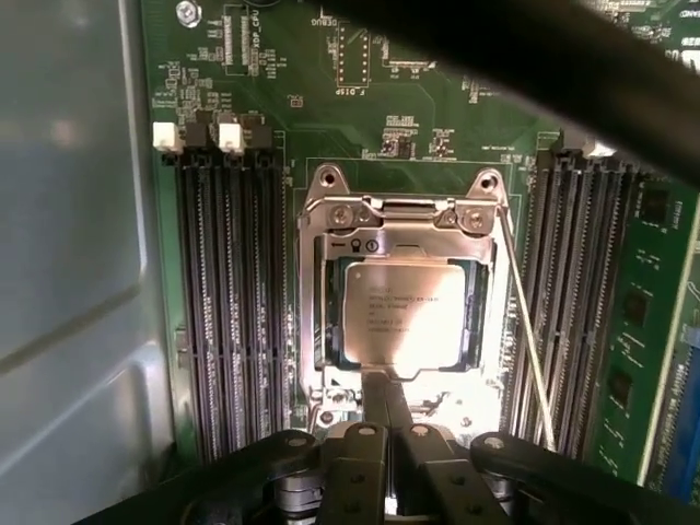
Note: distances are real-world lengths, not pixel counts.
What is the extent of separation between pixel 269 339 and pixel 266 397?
0.083ft

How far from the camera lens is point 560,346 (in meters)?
0.161

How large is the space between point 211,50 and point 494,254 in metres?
0.119

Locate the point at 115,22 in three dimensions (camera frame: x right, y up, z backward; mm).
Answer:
(-73, 76, -132)

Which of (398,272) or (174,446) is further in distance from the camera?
(174,446)

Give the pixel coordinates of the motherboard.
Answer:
(361, 121)

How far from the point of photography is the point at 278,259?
156 millimetres

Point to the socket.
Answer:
(396,214)

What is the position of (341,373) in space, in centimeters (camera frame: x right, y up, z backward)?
(-0.3, -3.9, -16.0)

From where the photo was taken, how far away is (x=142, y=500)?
8.3 cm

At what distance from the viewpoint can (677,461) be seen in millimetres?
170

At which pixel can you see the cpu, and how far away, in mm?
(399, 315), 154 mm

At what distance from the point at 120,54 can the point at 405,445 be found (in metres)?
0.144

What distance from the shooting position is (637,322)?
14.2 cm

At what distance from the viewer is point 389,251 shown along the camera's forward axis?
0.148m

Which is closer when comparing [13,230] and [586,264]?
[13,230]

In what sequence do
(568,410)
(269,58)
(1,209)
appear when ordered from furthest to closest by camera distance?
(568,410) > (269,58) > (1,209)

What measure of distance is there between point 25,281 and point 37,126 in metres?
0.037

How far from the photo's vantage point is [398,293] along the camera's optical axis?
5.97 inches

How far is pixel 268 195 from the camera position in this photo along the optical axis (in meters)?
0.148
